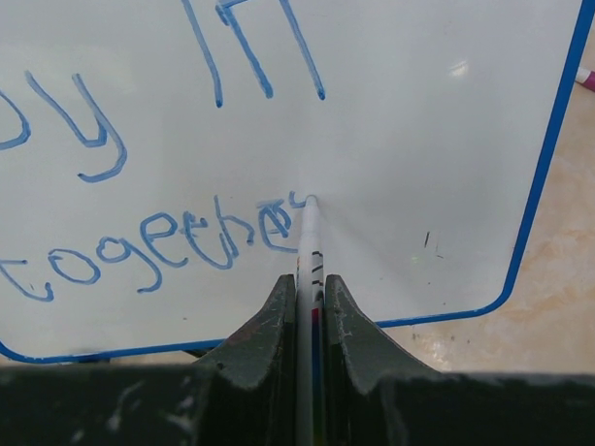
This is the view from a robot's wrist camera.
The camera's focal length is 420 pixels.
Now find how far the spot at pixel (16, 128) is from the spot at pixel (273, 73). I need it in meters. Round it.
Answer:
0.10 meters or so.
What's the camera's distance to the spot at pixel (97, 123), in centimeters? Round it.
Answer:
Maybe 17 centimeters.
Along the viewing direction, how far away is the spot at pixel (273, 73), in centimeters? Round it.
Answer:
Estimated at 16 centimeters.
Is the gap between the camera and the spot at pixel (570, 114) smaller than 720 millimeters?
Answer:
yep
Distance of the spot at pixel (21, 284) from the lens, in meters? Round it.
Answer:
The camera is 0.22 meters from the spot at pixel (21, 284).
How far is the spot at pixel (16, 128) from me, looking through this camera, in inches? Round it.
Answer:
7 inches.
